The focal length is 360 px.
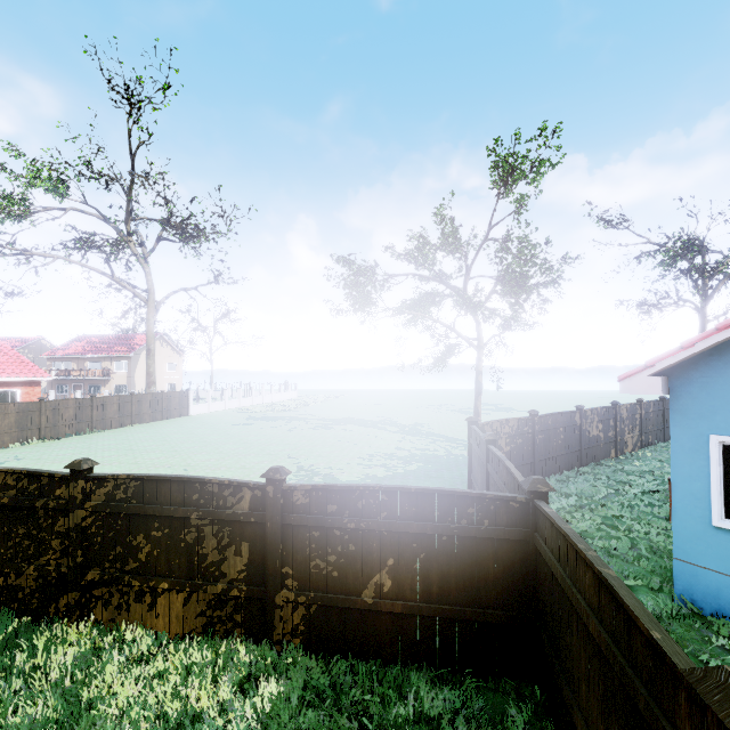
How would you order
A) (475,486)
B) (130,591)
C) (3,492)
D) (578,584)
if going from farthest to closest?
(475,486) > (3,492) > (130,591) > (578,584)

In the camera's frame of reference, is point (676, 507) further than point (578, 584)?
Yes

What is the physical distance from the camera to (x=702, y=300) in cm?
2520

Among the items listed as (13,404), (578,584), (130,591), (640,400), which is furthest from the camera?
(13,404)

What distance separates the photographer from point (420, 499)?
4.69 metres

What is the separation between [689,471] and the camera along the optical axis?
19.4 feet

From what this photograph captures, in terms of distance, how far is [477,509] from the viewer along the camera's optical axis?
4566mm

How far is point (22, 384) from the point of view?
26359 millimetres

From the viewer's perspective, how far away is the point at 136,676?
14.9 feet

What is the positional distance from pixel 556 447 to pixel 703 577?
792 centimetres

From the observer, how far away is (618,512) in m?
9.77

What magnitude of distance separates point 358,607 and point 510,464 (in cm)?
306

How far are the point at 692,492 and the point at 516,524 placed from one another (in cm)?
371

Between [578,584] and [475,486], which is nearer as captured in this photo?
[578,584]

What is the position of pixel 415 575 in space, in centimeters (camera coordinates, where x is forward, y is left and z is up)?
(468, -65, -270)

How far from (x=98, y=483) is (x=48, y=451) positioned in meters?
18.0

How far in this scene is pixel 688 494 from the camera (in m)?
5.94

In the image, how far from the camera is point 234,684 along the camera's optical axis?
4422 mm

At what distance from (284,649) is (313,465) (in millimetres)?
10532

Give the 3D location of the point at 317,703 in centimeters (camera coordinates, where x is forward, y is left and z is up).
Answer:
(416, 54, -385)

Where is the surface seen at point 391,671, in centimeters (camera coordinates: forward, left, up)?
(459, -34, -385)

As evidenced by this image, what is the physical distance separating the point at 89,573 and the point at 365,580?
417 cm

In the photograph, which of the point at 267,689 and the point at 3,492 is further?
the point at 3,492
